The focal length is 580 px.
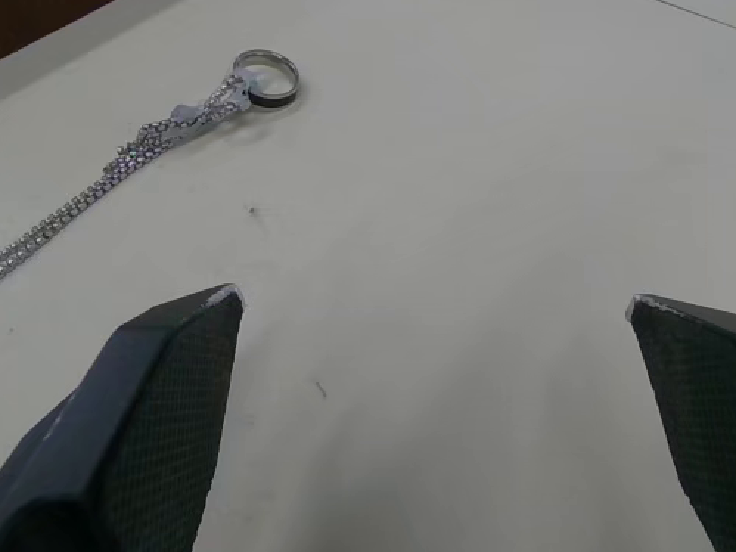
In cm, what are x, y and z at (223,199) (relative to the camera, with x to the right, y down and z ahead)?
(-3.9, -2.1, 15.7)

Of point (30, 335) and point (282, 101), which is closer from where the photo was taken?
point (30, 335)

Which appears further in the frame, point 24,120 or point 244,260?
point 24,120

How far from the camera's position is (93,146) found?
171mm

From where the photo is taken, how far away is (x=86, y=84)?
0.618 ft

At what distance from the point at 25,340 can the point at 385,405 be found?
0.274 ft

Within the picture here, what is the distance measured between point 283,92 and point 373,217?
0.194 feet

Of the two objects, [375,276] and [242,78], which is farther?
[242,78]

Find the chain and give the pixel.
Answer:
(132, 161)

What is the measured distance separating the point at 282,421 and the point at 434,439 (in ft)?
0.102

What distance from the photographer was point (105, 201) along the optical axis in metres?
0.158

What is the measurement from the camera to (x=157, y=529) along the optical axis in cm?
6.7

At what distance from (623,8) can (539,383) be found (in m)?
0.165

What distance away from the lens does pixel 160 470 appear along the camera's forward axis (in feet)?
0.221

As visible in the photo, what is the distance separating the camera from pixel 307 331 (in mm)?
131

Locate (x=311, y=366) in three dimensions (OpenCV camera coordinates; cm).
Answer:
(-1.2, 2.0, 12.6)

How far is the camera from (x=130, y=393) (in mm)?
64

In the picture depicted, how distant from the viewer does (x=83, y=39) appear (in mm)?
205
